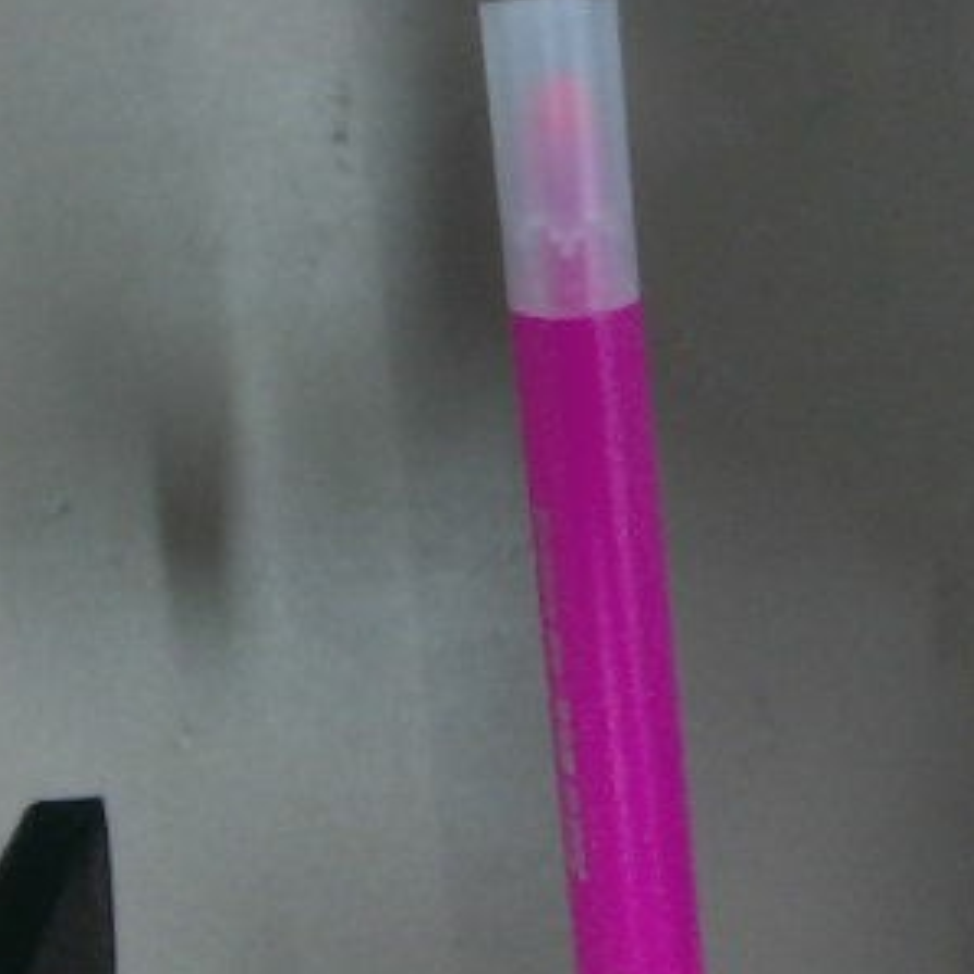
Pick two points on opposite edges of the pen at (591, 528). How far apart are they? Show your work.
Actual span ≈ 1.5 cm
Edge pixels: (533, 534), (660, 523)
Span in pixels = √((660 - 533)² + (534 - 523)²) = 127 px
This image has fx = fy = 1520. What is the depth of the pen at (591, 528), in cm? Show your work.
Depth = focal length × actual span / span in pixels = 1520 × 1.5 / 127 = 18.0 cm
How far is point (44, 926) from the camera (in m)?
0.122
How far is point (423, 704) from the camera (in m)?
0.193
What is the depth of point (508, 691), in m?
0.192
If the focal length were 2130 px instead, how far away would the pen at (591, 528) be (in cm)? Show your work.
Depth = focal length × actual span / span in pixels = 2130 × 1.5 / 127 = 25.2 cm
